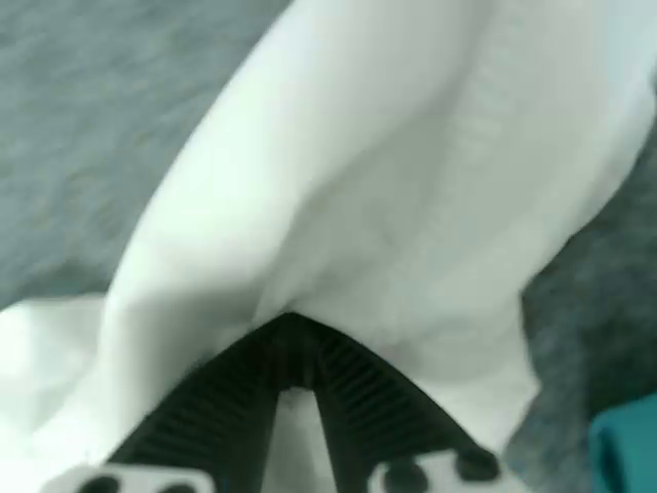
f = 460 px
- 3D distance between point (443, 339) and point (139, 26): 128 mm
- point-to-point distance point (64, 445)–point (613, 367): 169 mm
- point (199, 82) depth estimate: 139 mm
